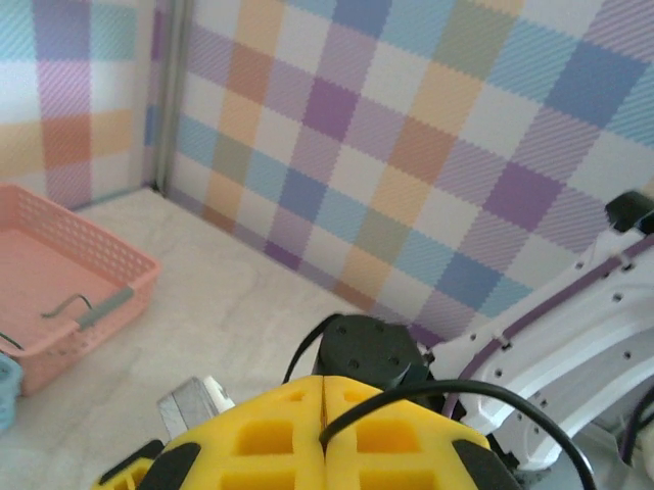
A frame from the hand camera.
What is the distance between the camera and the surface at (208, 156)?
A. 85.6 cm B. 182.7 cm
A. 85.6 cm

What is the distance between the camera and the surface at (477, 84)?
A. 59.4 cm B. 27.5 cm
A. 59.4 cm

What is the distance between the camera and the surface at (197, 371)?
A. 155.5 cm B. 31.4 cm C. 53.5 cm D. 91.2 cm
C. 53.5 cm

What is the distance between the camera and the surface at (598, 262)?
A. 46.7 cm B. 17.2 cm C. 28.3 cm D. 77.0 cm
C. 28.3 cm

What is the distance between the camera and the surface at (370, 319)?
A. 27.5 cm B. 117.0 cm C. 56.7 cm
A. 27.5 cm

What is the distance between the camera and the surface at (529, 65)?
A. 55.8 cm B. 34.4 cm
A. 55.8 cm

